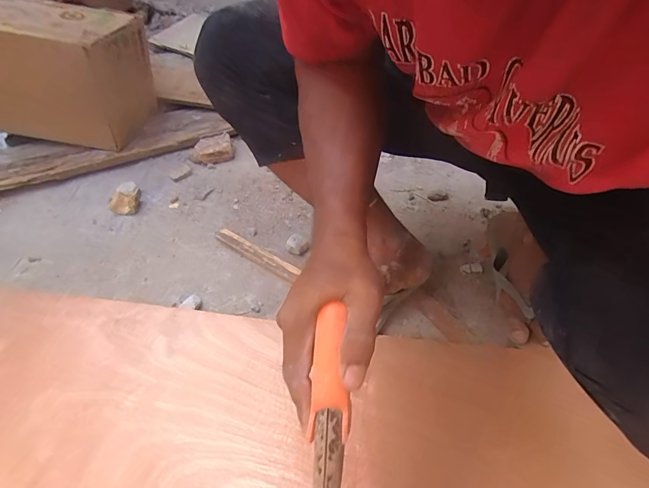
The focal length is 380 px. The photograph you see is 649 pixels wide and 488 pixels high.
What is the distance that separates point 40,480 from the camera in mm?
457

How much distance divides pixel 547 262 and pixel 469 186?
0.54 metres

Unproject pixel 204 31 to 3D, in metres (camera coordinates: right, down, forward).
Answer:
(-0.156, -0.278, 0.497)

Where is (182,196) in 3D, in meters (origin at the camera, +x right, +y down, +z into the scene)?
(-0.360, -0.121, 0.963)

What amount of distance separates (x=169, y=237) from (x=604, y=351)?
2.662 feet

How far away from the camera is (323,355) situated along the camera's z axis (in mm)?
285

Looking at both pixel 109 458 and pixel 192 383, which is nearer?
pixel 109 458

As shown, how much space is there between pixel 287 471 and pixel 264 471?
0.03 meters

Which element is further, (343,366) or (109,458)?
(109,458)

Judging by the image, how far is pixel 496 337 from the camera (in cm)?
63.1

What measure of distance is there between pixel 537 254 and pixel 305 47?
44.9cm

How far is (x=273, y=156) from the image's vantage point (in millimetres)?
560

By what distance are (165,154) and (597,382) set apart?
112.1cm

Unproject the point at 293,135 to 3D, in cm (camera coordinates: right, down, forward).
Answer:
(-4.2, -15.0, 52.3)

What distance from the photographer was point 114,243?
2.874ft

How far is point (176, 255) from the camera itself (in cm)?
82.1

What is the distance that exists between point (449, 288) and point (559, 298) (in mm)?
344

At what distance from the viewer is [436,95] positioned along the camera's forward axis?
334 millimetres

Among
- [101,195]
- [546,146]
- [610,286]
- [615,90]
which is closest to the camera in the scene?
[615,90]

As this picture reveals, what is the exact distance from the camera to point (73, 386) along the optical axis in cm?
57.1

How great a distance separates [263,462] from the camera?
459 millimetres

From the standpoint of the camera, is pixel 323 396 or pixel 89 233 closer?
pixel 323 396

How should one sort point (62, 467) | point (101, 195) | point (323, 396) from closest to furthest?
point (323, 396), point (62, 467), point (101, 195)
